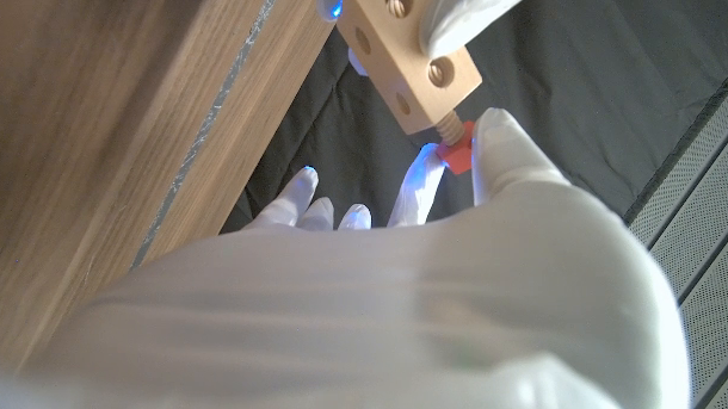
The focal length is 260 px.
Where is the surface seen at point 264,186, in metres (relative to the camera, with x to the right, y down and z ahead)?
(-0.201, -0.032, 0.533)

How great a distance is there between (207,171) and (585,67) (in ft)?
2.506

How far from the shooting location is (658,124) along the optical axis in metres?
0.638

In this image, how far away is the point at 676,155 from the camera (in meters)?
0.657

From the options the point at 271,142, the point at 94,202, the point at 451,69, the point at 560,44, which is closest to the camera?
the point at 451,69

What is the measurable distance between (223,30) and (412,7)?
0.576 feet

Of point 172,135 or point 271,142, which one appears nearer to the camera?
point 172,135

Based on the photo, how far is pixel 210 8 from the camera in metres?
0.189

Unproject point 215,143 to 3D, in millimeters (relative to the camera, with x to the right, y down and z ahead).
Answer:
(-171, -64, 305)

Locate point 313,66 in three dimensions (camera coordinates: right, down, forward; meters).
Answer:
(-0.096, -0.241, 0.509)

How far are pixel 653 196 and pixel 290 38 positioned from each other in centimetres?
89.2

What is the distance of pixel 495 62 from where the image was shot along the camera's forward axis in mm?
565

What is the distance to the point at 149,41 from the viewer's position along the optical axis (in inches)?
6.20

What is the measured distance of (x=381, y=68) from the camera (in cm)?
12.3

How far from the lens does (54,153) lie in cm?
13.9

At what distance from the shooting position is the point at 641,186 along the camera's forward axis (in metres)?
0.657

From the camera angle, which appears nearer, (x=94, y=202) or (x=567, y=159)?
(x=94, y=202)

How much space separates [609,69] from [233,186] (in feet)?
2.680

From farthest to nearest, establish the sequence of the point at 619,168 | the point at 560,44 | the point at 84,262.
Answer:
the point at 619,168, the point at 560,44, the point at 84,262

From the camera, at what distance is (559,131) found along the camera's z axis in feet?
1.990

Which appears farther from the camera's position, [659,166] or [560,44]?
[659,166]

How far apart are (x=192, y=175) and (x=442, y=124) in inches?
11.17

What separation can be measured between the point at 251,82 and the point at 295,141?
219 millimetres
